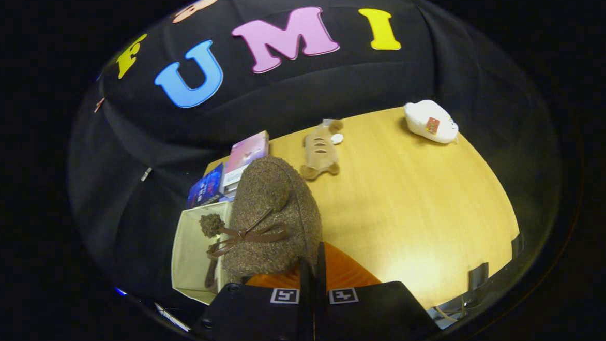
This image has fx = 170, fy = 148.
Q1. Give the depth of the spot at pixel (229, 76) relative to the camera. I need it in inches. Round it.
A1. The depth is 21 in.

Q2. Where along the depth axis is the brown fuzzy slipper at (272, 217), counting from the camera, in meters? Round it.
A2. Looks like 0.13 m.

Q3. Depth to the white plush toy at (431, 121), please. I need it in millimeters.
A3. Roughly 362 mm from the viewpoint.

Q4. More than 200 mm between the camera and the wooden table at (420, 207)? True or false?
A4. True.

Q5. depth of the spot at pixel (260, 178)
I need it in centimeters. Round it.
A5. Depth: 15 cm.

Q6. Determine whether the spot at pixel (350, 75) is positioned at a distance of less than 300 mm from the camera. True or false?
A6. False.

